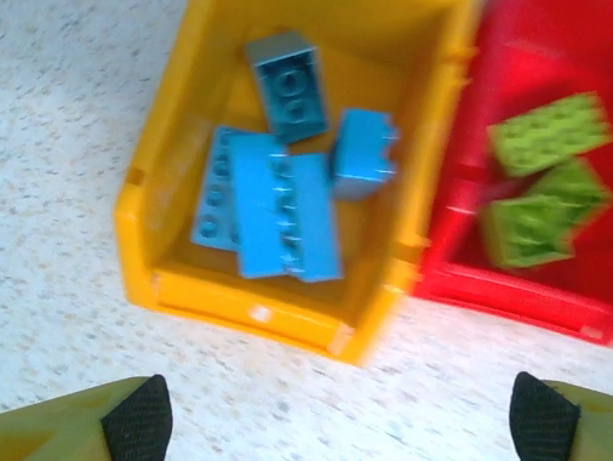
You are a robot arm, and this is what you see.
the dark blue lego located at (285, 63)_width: 1.3 inches
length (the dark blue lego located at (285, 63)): 2.2 inches
